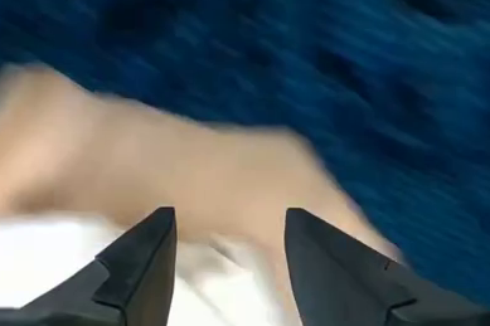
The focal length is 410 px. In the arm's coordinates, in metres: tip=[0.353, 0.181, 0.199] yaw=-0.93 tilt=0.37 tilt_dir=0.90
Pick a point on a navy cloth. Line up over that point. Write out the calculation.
Navy cloth: at (398, 40)
Where the gripper would land: (240, 185)
Offset right in the image ≈ 0.110 m
Offset up in the image ≈ 0.100 m
Image right, in the arm's axes = (cos(yaw), sin(yaw)) = (cos(-0.93), sin(-0.93)) = (0.598, -0.802)
Image up, in the arm's axes = (-sin(yaw), cos(yaw)) = (0.802, 0.598)
Move = offset right × image right + offset up × image up = 0.110 × (0.598, -0.802) + 0.100 × (0.802, 0.598) = (0.146, -0.028) m
Goal = tip + move = (0.353, 0.181) + (0.146, -0.028) = (0.499, 0.153) m
Length of the move = √(0.146² + (-0.028)²) = 0.149 m
Already lined up (within 0.02 m)? 0.149 ≥ 0.02, so no
